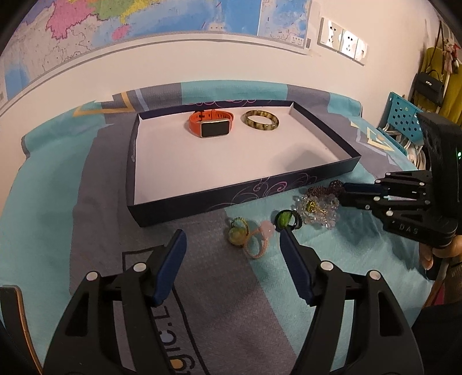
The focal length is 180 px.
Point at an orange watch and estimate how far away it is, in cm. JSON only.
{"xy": [210, 123], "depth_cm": 23.0}
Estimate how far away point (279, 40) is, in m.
0.294
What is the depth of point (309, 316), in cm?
10.3
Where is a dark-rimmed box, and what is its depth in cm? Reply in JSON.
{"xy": [164, 210], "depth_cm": 13.8}
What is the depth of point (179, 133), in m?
0.246
